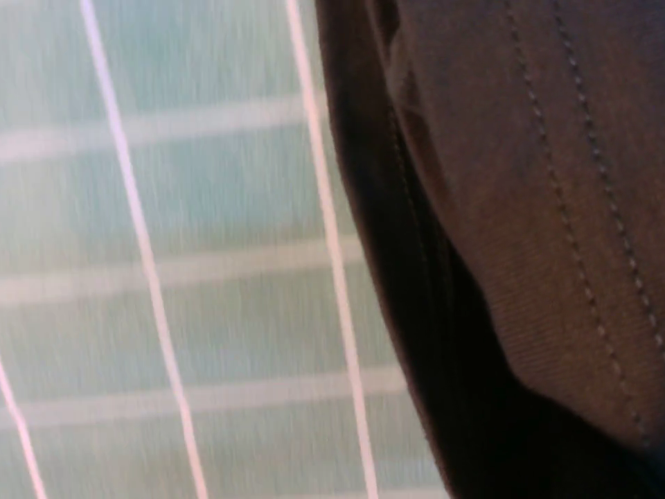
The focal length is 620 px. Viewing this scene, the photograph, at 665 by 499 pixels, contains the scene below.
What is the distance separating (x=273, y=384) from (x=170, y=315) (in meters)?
0.033

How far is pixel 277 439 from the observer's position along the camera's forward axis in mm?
173

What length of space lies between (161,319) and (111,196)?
3.5 cm

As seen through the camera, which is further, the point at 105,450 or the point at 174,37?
the point at 105,450

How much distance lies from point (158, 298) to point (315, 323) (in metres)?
0.042

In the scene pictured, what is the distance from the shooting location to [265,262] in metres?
0.162

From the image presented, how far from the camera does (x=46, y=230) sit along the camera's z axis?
0.166 meters

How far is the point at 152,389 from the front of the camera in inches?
6.81

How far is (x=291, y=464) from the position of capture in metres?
0.174

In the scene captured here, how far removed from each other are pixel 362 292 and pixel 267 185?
36mm

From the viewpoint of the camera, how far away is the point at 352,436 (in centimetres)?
17.0

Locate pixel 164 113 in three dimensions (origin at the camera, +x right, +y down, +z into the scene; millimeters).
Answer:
(-41, -34, 156)

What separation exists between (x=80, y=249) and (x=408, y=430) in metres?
0.100

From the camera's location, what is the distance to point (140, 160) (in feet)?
0.522

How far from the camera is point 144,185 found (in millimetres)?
160

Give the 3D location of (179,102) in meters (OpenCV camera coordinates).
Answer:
(-0.038, -0.036, 0.155)

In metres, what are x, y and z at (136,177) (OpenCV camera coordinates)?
(-0.050, -0.018, 0.160)

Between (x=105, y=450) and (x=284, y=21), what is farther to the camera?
(x=105, y=450)

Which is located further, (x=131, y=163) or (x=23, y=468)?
(x=23, y=468)

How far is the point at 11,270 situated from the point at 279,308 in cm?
7.3

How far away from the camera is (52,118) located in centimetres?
15.9
